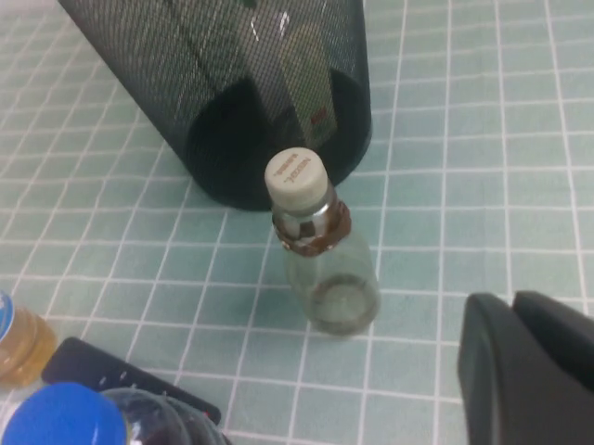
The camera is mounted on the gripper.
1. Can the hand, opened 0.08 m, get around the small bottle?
Yes.
